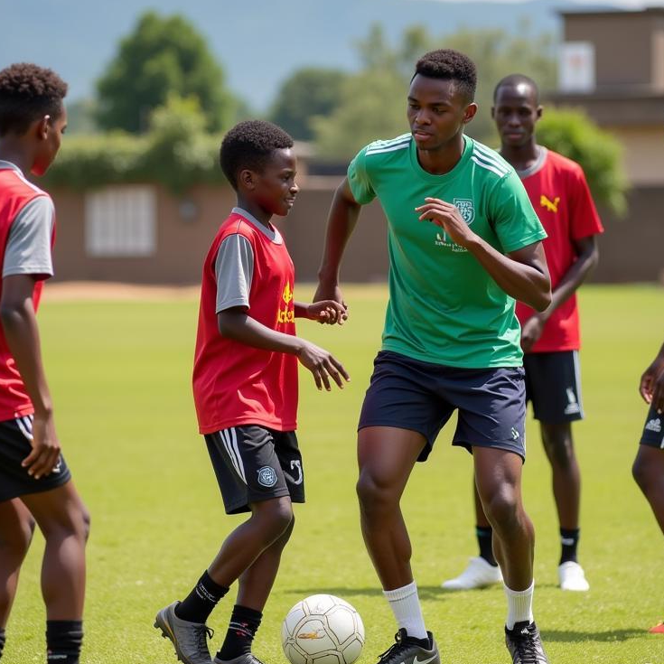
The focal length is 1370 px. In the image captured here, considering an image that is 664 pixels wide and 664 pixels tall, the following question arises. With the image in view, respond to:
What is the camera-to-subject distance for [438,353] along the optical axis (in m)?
5.94

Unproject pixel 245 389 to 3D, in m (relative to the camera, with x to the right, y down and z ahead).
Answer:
(-0.37, 0.24, 5.80)

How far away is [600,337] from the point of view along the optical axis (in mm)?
26765

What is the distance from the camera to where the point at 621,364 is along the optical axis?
21.6 meters

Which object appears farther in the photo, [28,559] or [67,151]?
[67,151]

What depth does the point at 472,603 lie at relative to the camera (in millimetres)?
7523

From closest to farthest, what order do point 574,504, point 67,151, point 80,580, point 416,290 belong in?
point 80,580 → point 416,290 → point 574,504 → point 67,151

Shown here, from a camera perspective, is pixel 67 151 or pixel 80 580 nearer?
pixel 80 580

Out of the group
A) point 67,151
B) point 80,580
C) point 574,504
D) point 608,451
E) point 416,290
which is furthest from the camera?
point 67,151

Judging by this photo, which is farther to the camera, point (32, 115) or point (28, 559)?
point (28, 559)

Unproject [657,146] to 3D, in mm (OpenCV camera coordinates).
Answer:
(13739, -7823, 57724)

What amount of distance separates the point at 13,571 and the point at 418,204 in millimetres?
2277

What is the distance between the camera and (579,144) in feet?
163

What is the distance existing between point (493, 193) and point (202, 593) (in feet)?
6.93

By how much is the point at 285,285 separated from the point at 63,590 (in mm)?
1698

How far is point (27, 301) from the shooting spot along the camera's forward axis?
188 inches

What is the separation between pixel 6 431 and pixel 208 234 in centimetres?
5027

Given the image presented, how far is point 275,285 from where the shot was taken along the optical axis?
232 inches

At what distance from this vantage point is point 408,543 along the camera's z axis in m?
5.93

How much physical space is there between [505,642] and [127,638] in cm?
181

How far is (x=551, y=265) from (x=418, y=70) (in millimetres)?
2531

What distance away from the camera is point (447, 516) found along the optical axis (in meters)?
10.3

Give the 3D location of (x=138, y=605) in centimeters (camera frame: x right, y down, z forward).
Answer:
(-103, 145, 732)
